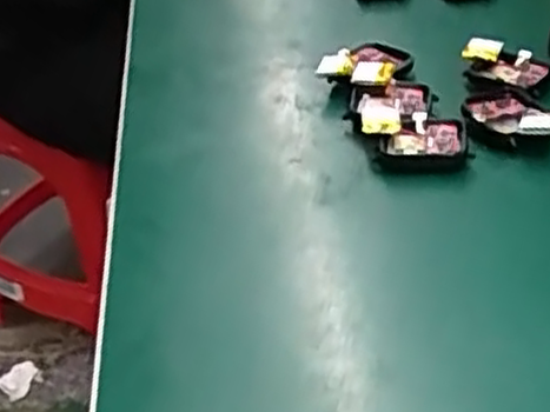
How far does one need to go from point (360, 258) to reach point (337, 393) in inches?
3.88

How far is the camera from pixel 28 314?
57.50 inches

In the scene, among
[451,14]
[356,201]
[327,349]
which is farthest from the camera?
[451,14]

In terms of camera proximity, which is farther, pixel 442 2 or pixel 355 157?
pixel 442 2

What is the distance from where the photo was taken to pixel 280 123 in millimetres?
469

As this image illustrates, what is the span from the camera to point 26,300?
1.343m

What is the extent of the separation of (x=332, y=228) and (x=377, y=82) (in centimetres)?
8.3

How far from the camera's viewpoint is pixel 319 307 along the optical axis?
48.6 cm

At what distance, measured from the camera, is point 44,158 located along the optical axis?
1.182 meters

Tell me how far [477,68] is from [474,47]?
0.012m

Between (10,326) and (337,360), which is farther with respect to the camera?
(10,326)

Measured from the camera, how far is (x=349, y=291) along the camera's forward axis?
47.3 cm

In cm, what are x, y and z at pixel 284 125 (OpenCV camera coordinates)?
(0.6, -4.3, 46.7)

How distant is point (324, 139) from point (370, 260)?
68mm

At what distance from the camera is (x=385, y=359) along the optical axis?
48.4 cm

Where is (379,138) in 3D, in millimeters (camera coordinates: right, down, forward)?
(53, -34, 427)

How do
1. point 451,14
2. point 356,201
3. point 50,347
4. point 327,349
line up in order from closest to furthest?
point 356,201
point 327,349
point 451,14
point 50,347

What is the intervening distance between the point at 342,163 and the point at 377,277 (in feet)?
0.221

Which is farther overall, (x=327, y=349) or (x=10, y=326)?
(x=10, y=326)

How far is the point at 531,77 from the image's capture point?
1.519 feet

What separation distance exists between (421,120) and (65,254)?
4.829ft

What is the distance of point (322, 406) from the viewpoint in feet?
1.690

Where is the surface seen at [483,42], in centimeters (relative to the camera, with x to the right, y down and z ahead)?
(11.7, -9.2, 47.4)
